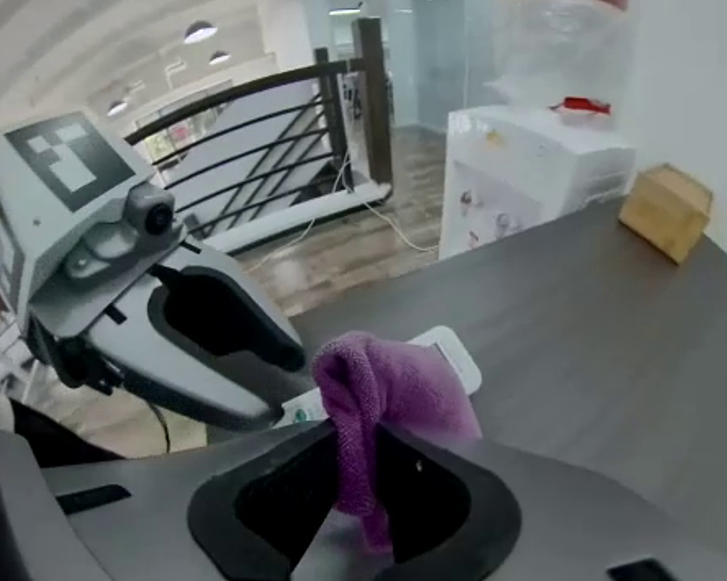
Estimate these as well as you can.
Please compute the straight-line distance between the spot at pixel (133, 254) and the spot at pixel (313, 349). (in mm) Close to 139 mm.
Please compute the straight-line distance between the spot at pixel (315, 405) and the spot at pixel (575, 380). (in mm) Close to 185 mm.
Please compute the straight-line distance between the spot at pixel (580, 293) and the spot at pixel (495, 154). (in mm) Close to 301 mm.
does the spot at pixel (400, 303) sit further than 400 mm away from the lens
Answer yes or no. no
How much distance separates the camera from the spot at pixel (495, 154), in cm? Roughly 37.4 cm.
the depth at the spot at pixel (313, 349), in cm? I'd say 19.3 cm.
